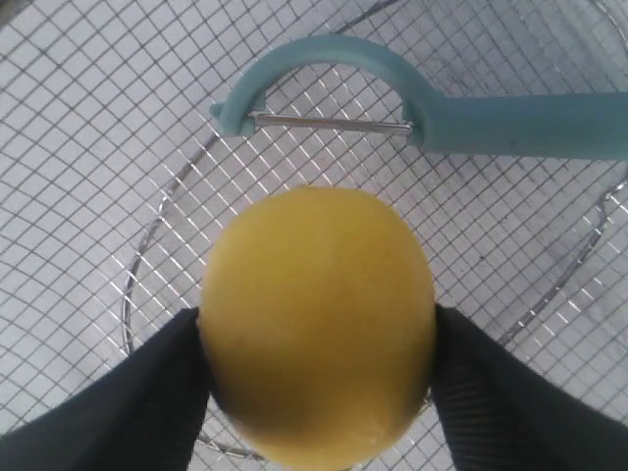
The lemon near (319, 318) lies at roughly four inches from the camera.
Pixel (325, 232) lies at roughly four inches from the camera.
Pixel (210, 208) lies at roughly seven inches from the camera.
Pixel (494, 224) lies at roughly seven inches from the camera.
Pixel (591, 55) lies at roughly seven inches from the camera.
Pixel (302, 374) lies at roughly four inches from the camera.
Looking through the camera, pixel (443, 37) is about seven inches away.
